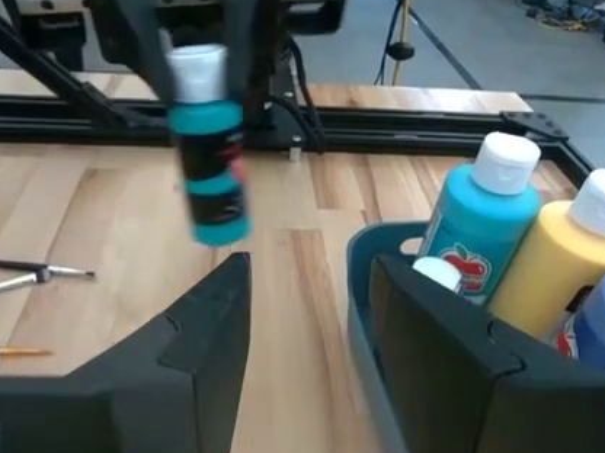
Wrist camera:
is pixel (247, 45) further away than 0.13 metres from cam yes
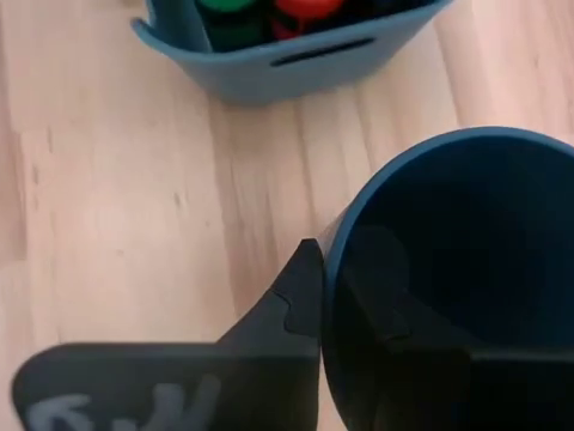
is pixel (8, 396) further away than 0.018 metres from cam yes
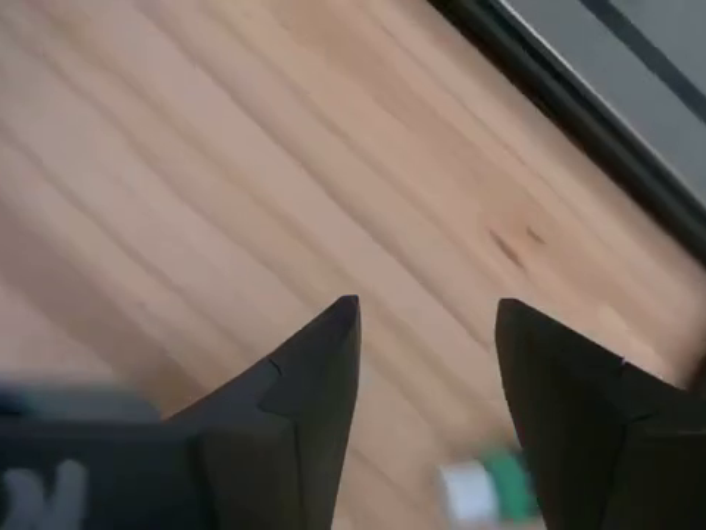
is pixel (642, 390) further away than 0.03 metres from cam yes
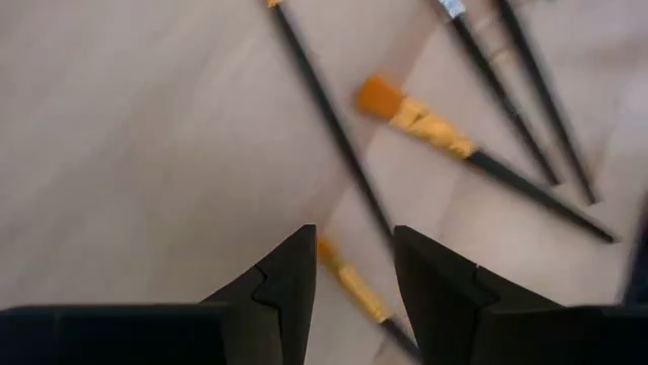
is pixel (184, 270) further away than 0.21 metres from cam no
